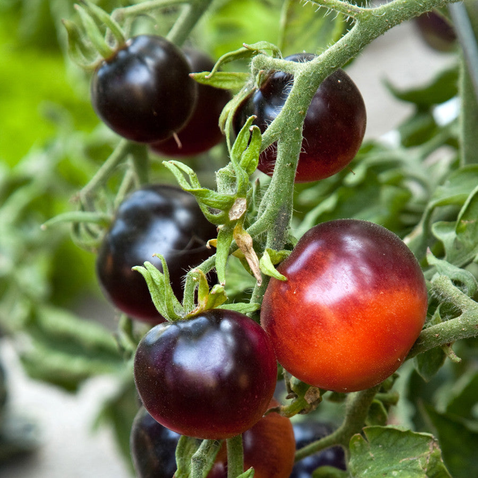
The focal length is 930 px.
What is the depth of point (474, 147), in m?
0.374
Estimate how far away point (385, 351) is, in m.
0.258
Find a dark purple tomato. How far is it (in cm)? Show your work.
Position in the image: (345, 305)
Edges: (308, 383), (383, 227)
Size in pixels = sqrt((383 - 308)^2 + (383 - 227)^2) = 173 px
Real size ≈ 4.8 cm
Distance = focal length * real size / size in pixels = 930 * 4.8 / 173 = 25.8 cm
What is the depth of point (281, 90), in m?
0.277
